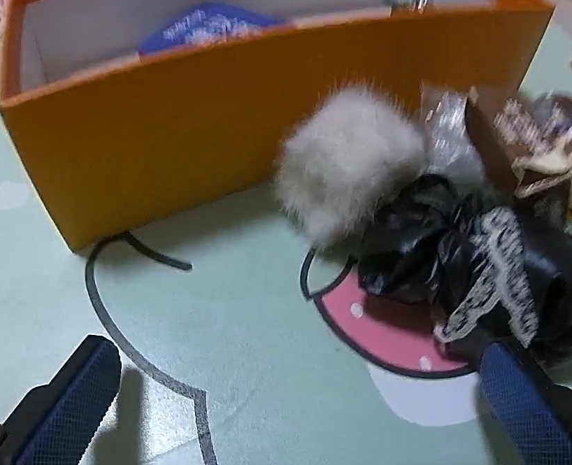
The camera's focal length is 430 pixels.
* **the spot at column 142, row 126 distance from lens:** 113mm.
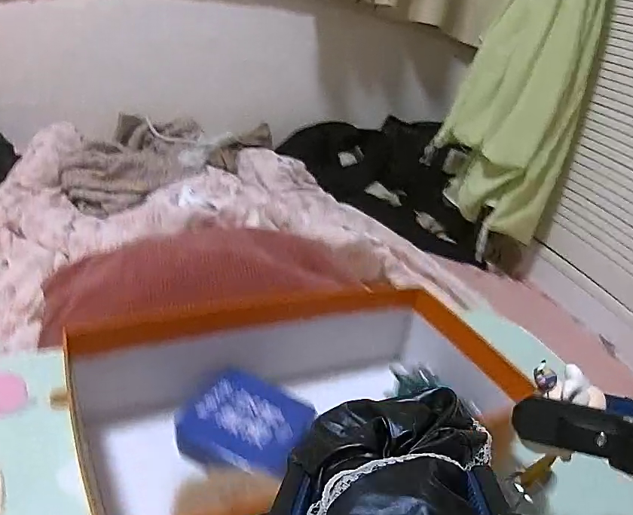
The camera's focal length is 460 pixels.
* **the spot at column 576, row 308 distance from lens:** 1005mm.
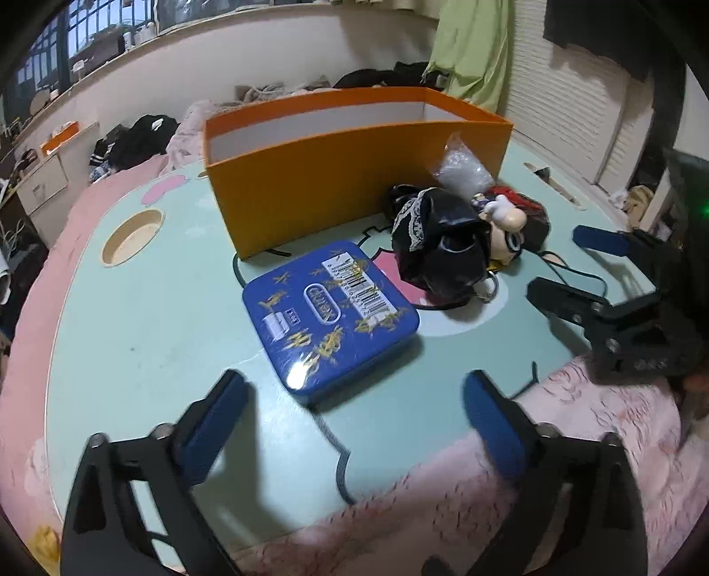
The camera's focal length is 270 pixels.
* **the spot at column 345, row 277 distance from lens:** 128mm.
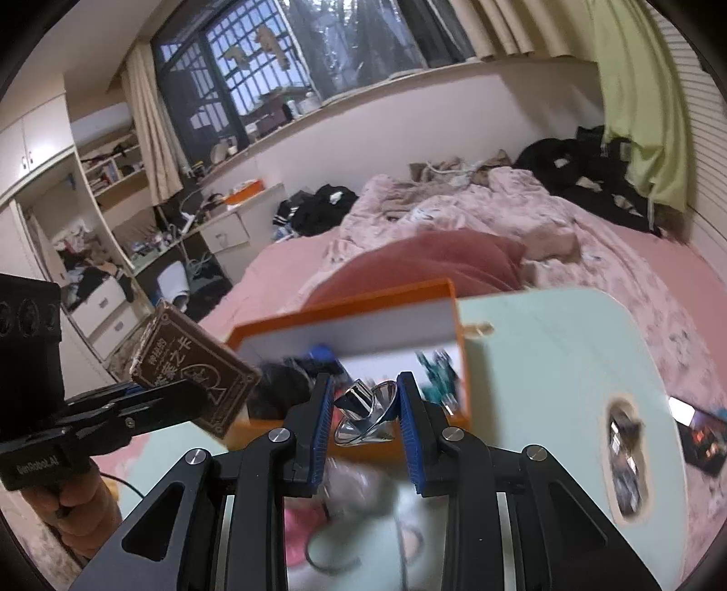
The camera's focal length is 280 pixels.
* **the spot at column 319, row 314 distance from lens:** 276mm.
